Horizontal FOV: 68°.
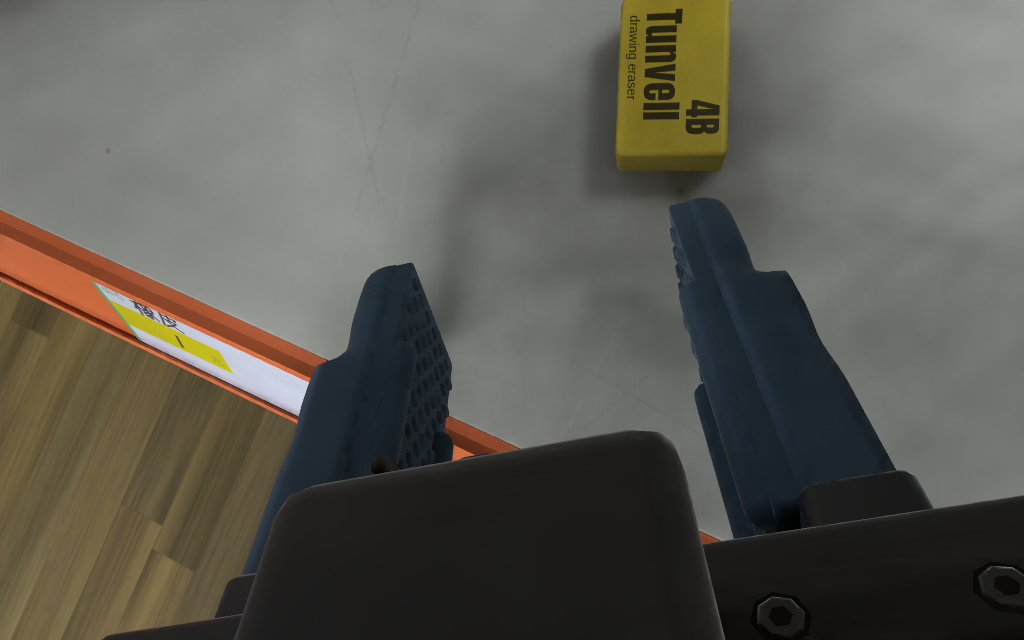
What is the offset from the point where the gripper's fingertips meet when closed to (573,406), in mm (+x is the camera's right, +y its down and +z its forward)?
(5, 25, 12)

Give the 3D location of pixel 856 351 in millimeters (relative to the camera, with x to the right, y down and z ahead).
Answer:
(72, 7, 161)

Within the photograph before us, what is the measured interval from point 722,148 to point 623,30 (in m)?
0.034

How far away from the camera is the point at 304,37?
190 millimetres

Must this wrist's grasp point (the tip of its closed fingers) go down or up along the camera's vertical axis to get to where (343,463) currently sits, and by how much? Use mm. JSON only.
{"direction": "down", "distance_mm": 26}

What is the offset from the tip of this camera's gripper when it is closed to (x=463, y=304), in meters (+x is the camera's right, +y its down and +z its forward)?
(-0.020, 0.003, 0.018)

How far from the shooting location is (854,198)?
0.164m

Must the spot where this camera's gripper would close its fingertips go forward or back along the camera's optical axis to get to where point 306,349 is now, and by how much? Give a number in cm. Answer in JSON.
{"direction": "forward", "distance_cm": 2.4}

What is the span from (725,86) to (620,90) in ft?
0.071

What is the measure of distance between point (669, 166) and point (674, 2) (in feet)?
0.112

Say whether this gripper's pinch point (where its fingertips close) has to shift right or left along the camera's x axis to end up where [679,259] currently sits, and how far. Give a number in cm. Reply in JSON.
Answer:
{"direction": "right", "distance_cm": 2.2}

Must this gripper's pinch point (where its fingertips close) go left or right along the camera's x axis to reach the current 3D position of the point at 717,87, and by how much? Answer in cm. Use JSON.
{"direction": "right", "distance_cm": 3.4}

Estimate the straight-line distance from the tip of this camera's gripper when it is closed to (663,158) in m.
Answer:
0.037

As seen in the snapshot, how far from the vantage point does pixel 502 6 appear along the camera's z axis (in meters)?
0.182

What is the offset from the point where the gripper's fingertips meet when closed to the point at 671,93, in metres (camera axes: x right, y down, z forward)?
(0.025, -0.042, 0.003)

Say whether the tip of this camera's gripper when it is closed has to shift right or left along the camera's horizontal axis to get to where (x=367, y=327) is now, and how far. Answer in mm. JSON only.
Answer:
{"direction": "left", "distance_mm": 34}

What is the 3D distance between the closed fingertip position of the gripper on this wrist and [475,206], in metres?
0.033

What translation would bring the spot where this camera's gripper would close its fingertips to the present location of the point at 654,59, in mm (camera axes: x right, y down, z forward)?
(22, -49, 4)

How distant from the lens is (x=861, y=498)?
0.081 metres

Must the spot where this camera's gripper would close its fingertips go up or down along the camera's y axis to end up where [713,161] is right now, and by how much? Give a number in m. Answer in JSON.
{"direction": "up", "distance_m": 0.027}
